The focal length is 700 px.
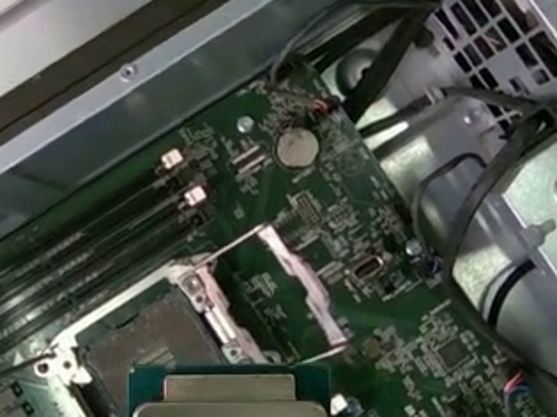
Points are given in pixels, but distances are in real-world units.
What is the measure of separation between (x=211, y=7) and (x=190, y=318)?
0.18 meters

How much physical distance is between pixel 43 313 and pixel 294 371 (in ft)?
0.66

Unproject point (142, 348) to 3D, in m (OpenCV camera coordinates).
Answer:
(-0.065, 0.067, 0.330)

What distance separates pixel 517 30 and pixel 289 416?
0.692ft

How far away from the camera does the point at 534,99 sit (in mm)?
319

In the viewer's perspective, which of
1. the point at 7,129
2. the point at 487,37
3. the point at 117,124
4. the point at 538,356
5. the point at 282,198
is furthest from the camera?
the point at 538,356

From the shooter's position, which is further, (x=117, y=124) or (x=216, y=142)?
(x=216, y=142)

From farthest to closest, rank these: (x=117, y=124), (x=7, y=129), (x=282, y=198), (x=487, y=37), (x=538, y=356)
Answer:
(x=538, y=356)
(x=282, y=198)
(x=487, y=37)
(x=117, y=124)
(x=7, y=129)

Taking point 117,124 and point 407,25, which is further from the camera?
point 407,25

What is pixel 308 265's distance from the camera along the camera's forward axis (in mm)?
343

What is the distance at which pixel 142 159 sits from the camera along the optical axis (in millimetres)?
335

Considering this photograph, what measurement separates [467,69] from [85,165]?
0.19 metres

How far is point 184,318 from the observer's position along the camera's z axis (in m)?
0.33

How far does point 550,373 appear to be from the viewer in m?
0.34

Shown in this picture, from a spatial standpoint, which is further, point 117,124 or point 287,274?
point 287,274

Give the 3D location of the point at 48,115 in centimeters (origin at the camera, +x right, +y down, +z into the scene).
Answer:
(-6.4, -2.6, 18.9)

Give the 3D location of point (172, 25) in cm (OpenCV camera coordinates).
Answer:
(-3.0, -5.1, 19.3)

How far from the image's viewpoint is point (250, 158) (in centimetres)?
34.3

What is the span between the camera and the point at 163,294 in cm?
33.3

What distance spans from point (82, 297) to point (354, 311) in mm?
131

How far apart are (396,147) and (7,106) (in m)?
0.22

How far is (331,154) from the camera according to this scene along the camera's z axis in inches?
13.71

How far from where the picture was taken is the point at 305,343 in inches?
13.45
